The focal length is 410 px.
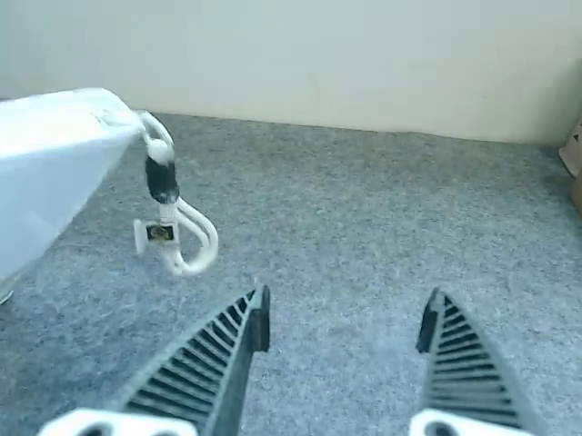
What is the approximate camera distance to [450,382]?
8.9 cm

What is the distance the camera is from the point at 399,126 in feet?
1.787

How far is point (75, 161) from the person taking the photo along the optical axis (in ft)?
0.606

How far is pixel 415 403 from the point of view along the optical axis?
28.6cm

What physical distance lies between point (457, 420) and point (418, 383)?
0.807 ft

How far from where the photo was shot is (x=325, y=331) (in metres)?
0.320

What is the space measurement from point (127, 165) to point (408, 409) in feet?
1.198

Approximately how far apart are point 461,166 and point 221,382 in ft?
1.551

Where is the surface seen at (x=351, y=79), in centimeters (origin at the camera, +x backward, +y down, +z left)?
(-50.4, -17.1, -6.1)

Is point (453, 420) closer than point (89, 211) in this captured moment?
Yes

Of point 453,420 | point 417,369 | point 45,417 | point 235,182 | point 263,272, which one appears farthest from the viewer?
point 235,182

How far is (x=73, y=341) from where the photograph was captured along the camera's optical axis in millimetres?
300

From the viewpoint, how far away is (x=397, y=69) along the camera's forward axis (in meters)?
0.493

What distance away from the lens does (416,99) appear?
51.8 cm

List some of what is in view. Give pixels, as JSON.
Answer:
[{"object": "pouch", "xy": [45, 173]}]

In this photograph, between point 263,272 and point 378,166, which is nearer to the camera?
point 263,272

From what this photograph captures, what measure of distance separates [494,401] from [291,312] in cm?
25.7

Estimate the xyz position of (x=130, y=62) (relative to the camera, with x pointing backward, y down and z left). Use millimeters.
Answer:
(-497, -189, 207)
